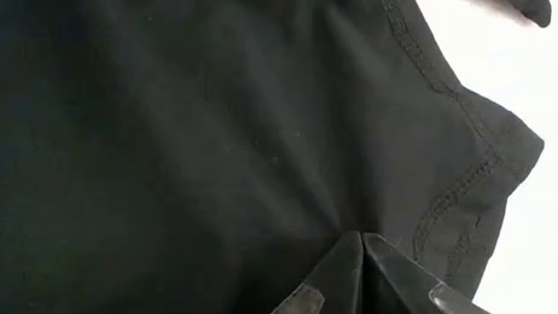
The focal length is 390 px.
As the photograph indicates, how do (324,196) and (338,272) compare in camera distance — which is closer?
(338,272)

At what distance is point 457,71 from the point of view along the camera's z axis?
14.8 centimetres

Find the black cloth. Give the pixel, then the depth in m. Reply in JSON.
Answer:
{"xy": [349, 222], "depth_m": 0.122}

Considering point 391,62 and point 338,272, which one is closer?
point 338,272

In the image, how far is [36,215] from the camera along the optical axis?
0.321 ft

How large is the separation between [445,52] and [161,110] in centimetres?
10.7

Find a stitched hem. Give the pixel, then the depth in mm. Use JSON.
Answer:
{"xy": [463, 190], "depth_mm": 135}

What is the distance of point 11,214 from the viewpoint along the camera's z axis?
0.096 meters

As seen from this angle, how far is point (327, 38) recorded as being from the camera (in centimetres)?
13.7

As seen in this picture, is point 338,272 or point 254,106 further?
point 254,106

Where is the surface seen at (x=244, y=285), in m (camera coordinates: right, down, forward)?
(-0.009, 0.036, 0.108)

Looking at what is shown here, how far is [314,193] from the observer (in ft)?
0.398

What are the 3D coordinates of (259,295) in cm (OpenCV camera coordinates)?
(-0.5, 3.9, 10.8)

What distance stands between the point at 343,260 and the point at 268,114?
56mm

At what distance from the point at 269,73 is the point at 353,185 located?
0.045m

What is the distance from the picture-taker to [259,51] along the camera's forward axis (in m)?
0.128

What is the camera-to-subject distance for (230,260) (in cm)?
10.8

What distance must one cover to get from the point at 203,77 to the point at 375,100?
0.185 ft

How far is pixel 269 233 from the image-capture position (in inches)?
4.41
